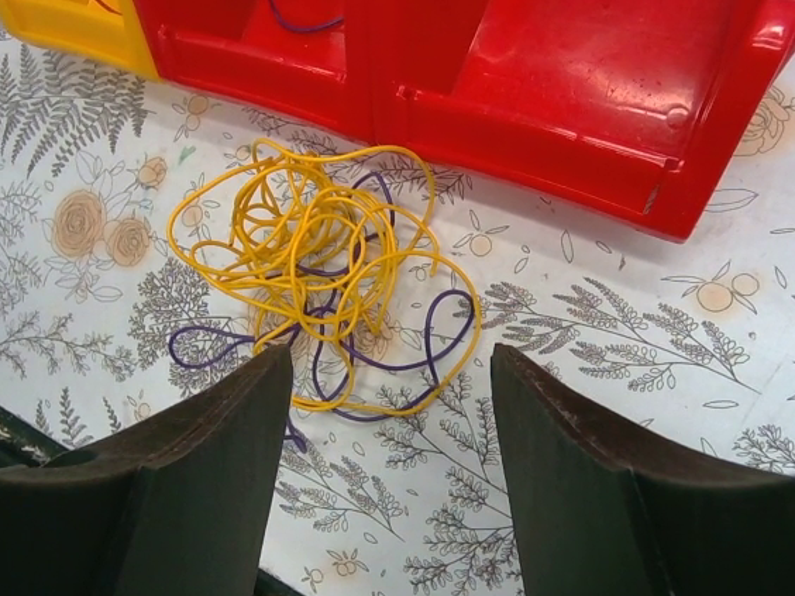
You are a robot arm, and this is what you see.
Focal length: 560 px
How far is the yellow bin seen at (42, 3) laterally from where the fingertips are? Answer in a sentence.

Taken left-right from the claw, the yellow bin seen at (42, 3) is located 177 mm to the left.

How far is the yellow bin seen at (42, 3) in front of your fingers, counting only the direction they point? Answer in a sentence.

The approach depth from the fingertips to the yellow bin seen at (42, 3) is about 205 mm.

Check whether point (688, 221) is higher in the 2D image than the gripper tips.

Yes.

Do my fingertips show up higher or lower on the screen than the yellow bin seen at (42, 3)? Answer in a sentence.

In the picture, the fingertips appear lower than the yellow bin seen at (42, 3).

